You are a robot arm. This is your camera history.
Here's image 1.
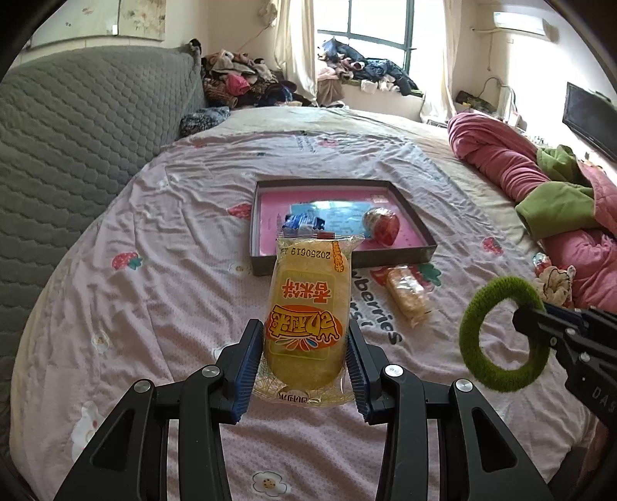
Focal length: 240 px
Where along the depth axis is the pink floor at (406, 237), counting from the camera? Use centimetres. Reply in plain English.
40.8 centimeters or so.
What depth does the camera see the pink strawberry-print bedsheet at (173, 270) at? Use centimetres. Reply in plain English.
Looks like 33.2 centimeters.
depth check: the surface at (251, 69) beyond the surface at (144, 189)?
Yes.
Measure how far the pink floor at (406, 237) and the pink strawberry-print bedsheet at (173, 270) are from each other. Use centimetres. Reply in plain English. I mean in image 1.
Around 40.1 centimeters.
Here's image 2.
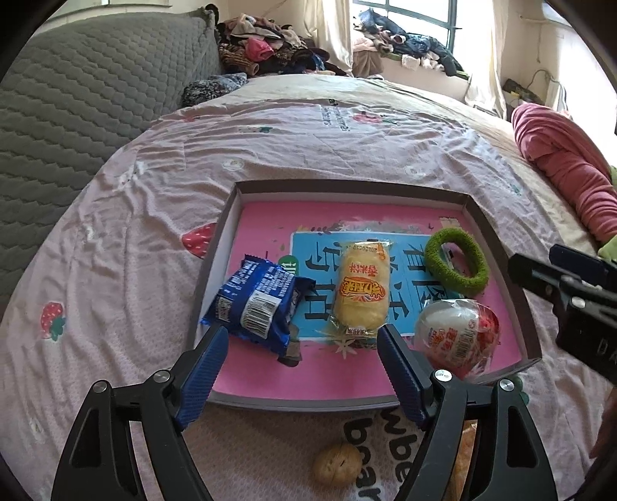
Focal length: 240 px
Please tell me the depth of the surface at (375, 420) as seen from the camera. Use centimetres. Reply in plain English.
Looks like 14.3 centimeters.
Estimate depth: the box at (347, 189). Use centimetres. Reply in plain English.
Around 26.6 centimeters.
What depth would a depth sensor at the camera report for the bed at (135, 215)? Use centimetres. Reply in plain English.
Around 27.2 centimeters.
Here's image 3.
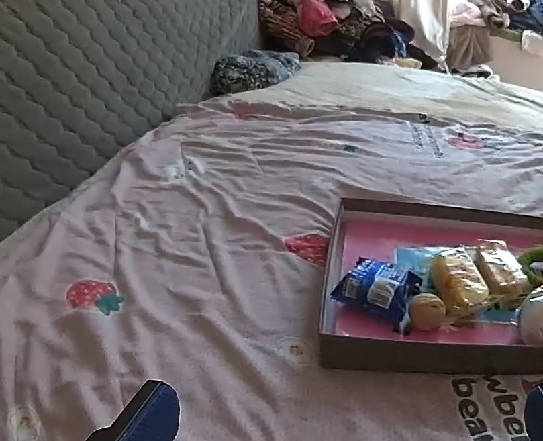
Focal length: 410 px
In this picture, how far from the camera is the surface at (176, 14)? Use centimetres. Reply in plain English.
Somewhere near 102.1 centimeters.
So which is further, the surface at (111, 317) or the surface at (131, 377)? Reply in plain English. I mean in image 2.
The farther one is the surface at (111, 317).
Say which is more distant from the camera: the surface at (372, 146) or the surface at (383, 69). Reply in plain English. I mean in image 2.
That's the surface at (383, 69).
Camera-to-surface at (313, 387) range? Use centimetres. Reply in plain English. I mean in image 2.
It's roughly 15.8 centimeters from the lens.
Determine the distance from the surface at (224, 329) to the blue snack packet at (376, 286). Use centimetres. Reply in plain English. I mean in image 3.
It's about 14.2 centimeters.
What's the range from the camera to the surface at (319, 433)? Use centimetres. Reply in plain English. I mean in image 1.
About 18.7 centimeters.
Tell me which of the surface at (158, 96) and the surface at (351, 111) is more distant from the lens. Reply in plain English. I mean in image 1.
The surface at (351, 111) sits farther back.
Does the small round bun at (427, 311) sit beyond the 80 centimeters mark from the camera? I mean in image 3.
No.
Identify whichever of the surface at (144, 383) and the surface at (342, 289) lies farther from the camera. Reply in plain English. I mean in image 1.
It would be the surface at (342, 289).
